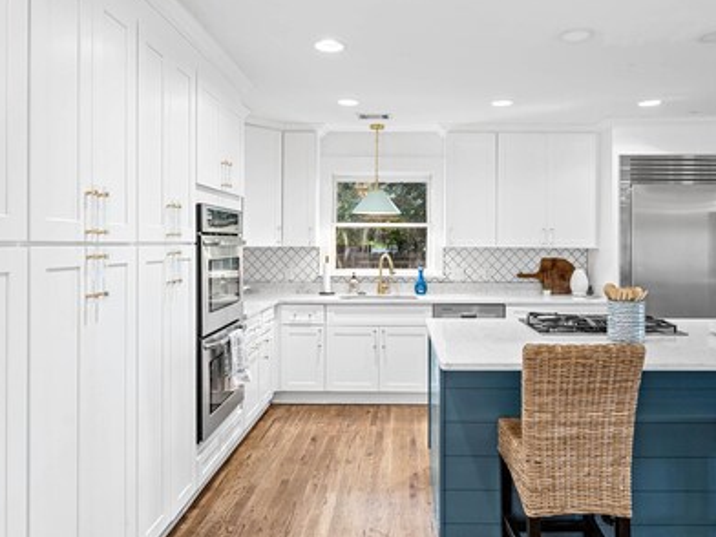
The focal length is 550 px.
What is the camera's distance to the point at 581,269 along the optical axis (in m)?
5.22

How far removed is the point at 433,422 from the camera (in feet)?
9.72

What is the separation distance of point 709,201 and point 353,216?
3.15 meters

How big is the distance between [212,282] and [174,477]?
98cm

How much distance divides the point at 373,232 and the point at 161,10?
3272 millimetres

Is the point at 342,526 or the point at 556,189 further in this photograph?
the point at 556,189

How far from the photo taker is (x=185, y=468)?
289cm

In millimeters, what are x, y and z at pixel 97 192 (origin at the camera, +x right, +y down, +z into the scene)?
(-891, -267, 1966)

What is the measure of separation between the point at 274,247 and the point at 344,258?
677 mm

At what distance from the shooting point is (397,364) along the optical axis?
4787 mm

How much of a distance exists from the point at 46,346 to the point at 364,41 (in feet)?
6.82

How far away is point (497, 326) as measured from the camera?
3058mm

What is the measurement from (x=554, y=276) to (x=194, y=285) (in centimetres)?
347

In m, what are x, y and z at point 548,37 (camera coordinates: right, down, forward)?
(1.00, -1.20, 2.74)

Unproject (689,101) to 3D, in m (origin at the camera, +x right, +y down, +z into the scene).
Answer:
(2.51, -1.26, 3.94)

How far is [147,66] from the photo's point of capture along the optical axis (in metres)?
2.32

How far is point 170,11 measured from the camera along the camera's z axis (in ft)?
8.07

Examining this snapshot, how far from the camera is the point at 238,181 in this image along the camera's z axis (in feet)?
12.0

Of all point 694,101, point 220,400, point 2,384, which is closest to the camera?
point 2,384

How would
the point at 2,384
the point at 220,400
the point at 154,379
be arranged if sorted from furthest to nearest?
the point at 220,400 → the point at 154,379 → the point at 2,384

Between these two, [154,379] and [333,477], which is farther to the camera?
[333,477]

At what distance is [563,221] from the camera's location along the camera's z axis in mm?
4983
